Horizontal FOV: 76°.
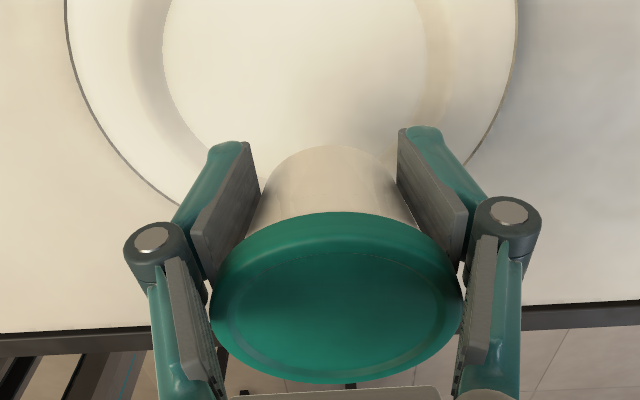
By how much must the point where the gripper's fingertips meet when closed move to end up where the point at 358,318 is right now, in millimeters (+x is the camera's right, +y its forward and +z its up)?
(9, -21, -40)

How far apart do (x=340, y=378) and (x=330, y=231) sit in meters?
0.065

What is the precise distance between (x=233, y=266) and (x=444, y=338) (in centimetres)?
6.5

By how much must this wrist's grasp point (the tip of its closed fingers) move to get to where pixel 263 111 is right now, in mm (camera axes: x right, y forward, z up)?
(-28, 53, 34)

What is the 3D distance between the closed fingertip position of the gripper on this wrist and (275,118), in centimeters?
6.8

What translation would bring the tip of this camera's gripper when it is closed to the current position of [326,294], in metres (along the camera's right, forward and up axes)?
(-0.001, -0.028, -0.031)

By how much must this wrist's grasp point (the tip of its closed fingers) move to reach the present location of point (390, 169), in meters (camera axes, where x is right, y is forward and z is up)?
(0.033, 0.068, 0.009)

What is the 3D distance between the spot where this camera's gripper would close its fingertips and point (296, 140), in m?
0.069

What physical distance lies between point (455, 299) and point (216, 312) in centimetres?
6.3

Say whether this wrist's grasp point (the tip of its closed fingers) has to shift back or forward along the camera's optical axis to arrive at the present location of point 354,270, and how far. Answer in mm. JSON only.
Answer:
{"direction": "back", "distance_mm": 34}

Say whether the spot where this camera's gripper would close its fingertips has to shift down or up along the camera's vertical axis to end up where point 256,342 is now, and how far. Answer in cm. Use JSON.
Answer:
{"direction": "down", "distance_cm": 4.9}

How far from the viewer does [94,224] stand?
239mm

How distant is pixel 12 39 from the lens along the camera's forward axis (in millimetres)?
172

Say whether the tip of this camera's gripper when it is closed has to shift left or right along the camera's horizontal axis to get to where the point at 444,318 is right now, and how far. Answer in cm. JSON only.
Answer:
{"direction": "right", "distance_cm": 3.2}

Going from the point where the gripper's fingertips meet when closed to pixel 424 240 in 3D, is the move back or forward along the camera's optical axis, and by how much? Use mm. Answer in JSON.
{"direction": "back", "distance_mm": 35}

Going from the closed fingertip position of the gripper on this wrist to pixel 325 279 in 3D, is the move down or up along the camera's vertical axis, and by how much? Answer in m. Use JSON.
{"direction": "down", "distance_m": 0.027}

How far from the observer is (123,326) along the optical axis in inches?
11.99

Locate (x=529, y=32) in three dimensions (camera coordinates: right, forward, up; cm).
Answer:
(8.9, 17.4, 7.1)

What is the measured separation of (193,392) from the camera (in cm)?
7.9

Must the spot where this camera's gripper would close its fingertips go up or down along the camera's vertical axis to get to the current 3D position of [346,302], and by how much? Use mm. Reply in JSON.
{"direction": "down", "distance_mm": 34}
